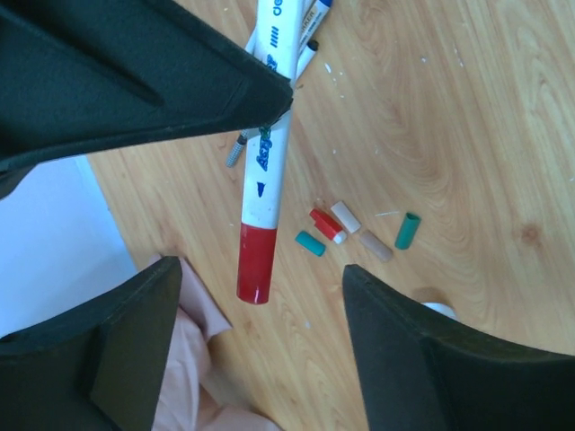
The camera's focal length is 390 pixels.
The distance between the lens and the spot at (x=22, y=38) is 93 mm.
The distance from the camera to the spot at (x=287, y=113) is 116 mm.
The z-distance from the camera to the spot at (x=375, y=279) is 121 mm.
